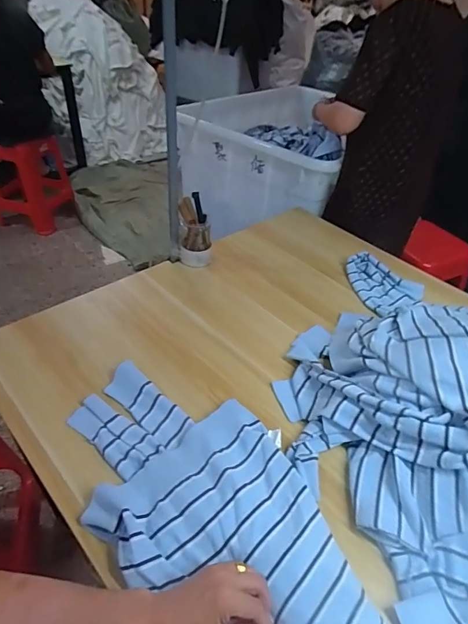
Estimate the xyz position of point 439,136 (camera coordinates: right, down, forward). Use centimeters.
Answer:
(53.0, -45.0, 108.0)

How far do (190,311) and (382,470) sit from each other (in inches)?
19.34

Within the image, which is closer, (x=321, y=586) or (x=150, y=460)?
(x=321, y=586)

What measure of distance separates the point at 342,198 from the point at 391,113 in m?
0.253

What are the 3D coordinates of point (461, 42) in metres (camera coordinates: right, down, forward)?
(0.516, -0.609, 0.957)

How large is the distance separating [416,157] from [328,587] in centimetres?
104.0

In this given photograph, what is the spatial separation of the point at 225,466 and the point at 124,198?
7.687 feet

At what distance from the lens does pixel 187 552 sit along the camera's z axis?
0.532 m

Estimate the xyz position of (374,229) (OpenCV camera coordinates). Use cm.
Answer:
(41.4, -24.2, 123.3)

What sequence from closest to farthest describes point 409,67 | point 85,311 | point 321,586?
point 321,586, point 85,311, point 409,67

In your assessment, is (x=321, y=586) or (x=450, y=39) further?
(x=450, y=39)

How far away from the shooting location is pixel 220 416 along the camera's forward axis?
0.693 metres

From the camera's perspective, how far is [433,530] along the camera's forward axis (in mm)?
559

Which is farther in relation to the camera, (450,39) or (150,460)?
(450,39)

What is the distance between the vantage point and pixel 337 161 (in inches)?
50.54

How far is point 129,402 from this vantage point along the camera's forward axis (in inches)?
28.42

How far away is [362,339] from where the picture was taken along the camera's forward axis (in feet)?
2.540

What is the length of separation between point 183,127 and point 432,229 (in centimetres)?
104.9

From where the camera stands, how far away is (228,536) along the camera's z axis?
1.762 feet

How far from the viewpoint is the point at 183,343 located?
83.9 centimetres

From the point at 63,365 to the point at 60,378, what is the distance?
2.4 cm

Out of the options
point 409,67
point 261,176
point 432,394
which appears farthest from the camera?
point 261,176

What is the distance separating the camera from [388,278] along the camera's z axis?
3.371 ft
